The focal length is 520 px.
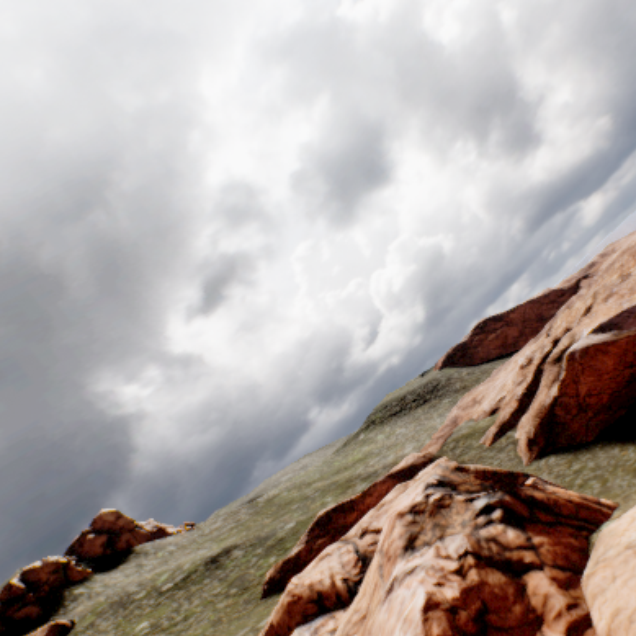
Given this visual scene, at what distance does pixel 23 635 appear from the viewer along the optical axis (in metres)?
53.8

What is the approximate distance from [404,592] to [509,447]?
23.5 meters

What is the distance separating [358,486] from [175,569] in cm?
2054

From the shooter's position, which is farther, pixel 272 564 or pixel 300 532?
pixel 300 532

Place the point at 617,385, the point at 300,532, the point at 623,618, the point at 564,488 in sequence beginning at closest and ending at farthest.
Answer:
1. the point at 623,618
2. the point at 564,488
3. the point at 617,385
4. the point at 300,532

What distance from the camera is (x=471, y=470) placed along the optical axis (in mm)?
25131

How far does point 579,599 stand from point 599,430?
18419mm

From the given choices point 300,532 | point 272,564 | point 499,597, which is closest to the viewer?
point 499,597

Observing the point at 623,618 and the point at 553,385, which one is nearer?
the point at 623,618

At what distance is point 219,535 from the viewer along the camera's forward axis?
6064 centimetres

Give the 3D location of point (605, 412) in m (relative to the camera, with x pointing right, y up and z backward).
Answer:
(18.68, -6.24, -31.27)

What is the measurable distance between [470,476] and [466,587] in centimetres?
853

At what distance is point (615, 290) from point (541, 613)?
108 ft

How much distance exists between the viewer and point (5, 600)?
5755 cm

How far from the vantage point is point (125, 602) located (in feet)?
166

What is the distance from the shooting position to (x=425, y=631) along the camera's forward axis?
48.1 ft

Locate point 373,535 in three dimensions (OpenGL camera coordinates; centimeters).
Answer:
(366, -1401, -3196)

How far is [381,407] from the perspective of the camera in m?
78.1

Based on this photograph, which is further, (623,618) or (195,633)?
(195,633)

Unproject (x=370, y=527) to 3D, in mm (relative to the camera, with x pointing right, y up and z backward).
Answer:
(3533, -13809, -32784)

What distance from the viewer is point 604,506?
22330 mm

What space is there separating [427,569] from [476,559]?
1843mm

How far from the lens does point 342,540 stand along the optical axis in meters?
32.7
